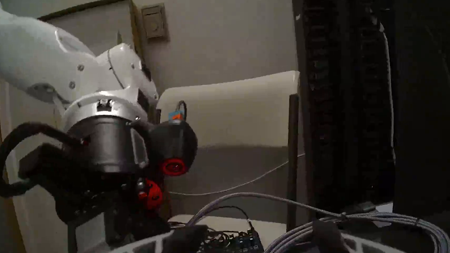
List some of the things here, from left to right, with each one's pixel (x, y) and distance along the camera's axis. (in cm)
1. beige wall switch: [153, 17]; 88.8 cm
2. white chair: [243, 129]; 77.2 cm

